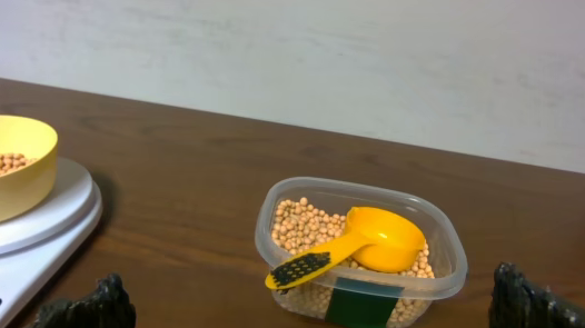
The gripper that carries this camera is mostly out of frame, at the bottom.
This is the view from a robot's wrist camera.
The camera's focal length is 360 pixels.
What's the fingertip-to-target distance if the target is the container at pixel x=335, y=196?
approx 9.5 inches

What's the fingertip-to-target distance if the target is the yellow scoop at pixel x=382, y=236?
approx 8.0 inches

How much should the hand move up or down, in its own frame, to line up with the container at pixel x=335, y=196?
down by 3.1 inches

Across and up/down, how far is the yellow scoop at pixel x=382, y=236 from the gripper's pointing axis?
right by 2.4 inches, then down by 3.5 inches

